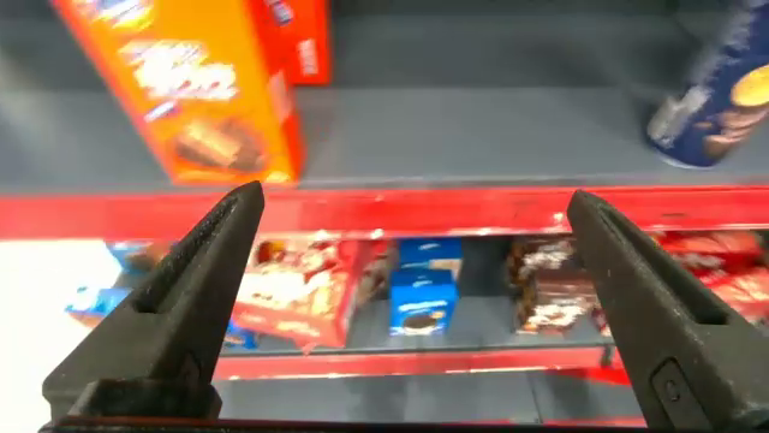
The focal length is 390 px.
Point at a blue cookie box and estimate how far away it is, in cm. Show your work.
Position in the image: (423, 288)
Endpoints: (391, 301), (455, 301)
Apparent span = 455 - 391 = 64 px
Actual span ≈ 9.5 cm
Distance = focal length × actual span / apparent span = 390 × 9.5 / 64 = 57.9 cm
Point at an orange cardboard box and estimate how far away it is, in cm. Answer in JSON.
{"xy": [188, 55], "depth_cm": 21.8}
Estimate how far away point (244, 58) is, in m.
0.217
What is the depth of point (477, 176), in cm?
32.2
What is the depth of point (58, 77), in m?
0.410
